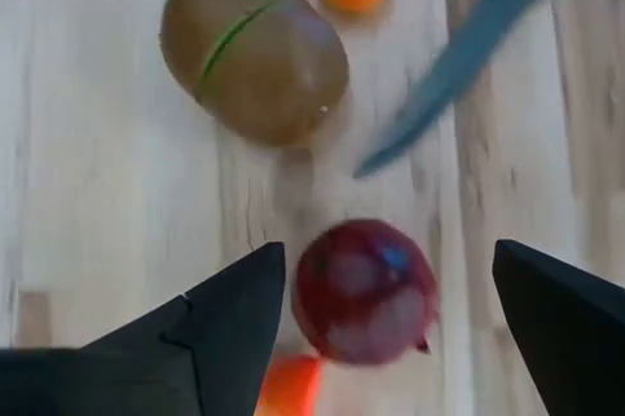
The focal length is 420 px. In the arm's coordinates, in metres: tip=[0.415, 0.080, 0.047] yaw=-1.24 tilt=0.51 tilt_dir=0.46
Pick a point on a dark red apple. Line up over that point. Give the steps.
Dark red apple: at (365, 293)
Spot straight below the gripper: (397, 255)
Gap right in the image ~ -0.010 m
Gap up in the image ~ -0.013 m
Image right, in the arm's axes = (cos(yaw), sin(yaw)) = (cos(-1.24), sin(-1.24)) = (0.325, -0.946)
Image up, in the arm's axes = (-sin(yaw), cos(yaw)) = (0.946, 0.325)
Move = gap right * image right + gap up * image up = -0.010 * (0.325, -0.946) + (-0.013) * (0.946, 0.325) = (-0.016, 0.005) m
Target = tip + move = (0.415, 0.080) + (-0.016, 0.005) = (0.399, 0.085) m
Distance to move = sqrt((-0.016)**2 + 0.005**2) = 0.017 m
Lined up before the move (within 0.02 m)? 0.017 < 0.02, so yes
